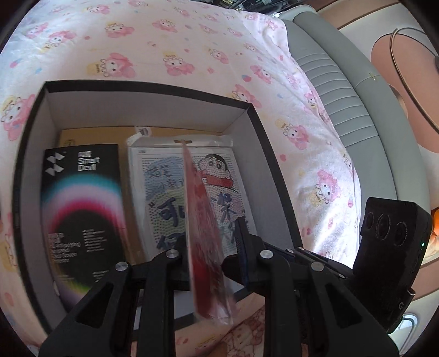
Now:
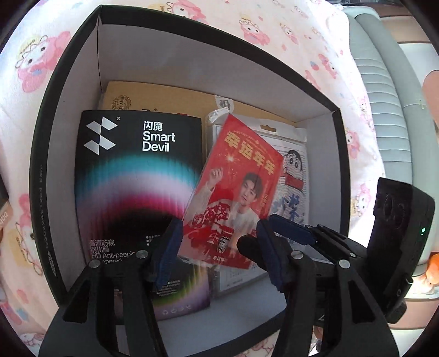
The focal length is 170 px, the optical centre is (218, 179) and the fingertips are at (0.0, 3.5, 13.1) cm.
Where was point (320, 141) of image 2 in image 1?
[244, 141]
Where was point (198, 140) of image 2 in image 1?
[116, 159]
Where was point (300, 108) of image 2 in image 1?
[217, 118]
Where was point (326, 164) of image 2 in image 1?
[254, 159]
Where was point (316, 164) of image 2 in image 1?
[245, 163]
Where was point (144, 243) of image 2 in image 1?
[82, 236]
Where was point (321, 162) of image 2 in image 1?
[249, 159]
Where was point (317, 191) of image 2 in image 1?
[254, 187]
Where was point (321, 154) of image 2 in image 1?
[248, 151]
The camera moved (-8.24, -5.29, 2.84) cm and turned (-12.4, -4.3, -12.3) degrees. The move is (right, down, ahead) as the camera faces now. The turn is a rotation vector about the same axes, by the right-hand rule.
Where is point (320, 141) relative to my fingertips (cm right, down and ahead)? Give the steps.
In image 1: (244, 141)
Lens distortion: too large to triangulate
Depth by eye: about 24.3 cm
Right of the camera: about 17.2 cm
Down from the camera: about -6.3 cm
From the fingertips = (right, down, depth) - fingertips = (17.2, -6.3, 24.3) - (0.0, 3.5, 13.1) = (17.2, -9.8, 11.2) cm
Between the fingers? no
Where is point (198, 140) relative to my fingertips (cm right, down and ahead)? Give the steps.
In image 1: (116, 159)
Lens distortion: too large to triangulate
Depth by eye: about 14.9 cm
Right of the camera = (x - centre x) * depth / focal length = (198 - 218) * 14.9 / 170 = -1.8 cm
Down from the camera = (y - centre y) * depth / focal length = (140 - 179) * 14.9 / 170 = -3.4 cm
From the fingertips = (right, down, depth) - fingertips = (-1.8, -3.4, 14.9) - (0.0, 3.5, 13.1) = (-1.8, -6.9, 1.8) cm
Between the fingers? no
